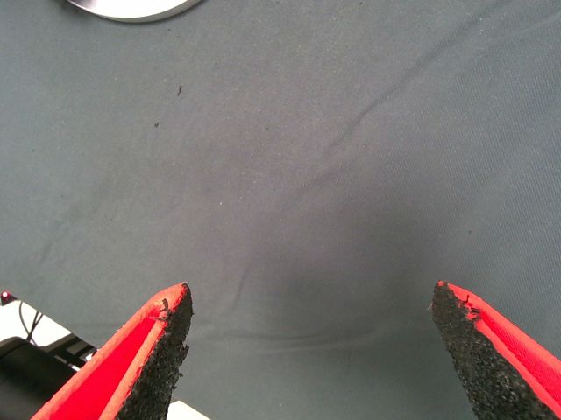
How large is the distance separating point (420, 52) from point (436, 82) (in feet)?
0.055

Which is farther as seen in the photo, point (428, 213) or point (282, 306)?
point (282, 306)

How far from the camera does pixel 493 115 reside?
0.164 metres

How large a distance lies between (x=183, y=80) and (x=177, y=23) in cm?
2.8

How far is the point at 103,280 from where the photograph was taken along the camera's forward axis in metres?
0.211

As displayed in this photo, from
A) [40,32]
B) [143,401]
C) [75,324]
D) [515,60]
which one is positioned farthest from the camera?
[75,324]

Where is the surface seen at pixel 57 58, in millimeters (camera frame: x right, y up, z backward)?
(-124, 88, -184)

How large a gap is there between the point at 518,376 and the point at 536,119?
14.8 centimetres

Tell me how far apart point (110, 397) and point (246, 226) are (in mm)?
135

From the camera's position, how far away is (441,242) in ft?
0.589

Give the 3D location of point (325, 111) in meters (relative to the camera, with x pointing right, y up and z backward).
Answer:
(0.022, 0.054, -0.173)

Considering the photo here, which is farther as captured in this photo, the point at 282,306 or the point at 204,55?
the point at 282,306

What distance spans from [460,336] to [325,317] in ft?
0.395

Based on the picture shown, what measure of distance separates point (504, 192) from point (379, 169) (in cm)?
6.4

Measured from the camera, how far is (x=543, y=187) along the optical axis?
0.551ft

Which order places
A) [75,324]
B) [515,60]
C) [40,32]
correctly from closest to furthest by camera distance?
[515,60] < [40,32] < [75,324]

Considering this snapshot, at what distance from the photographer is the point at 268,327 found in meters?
0.204

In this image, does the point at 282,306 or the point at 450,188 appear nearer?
the point at 450,188

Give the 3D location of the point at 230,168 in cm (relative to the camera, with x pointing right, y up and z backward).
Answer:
(-2.8, 2.6, -18.5)

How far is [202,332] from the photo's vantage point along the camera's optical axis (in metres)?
0.210

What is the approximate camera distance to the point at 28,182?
7.99 inches

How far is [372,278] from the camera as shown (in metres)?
0.189

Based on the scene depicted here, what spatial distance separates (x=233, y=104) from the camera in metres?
0.178
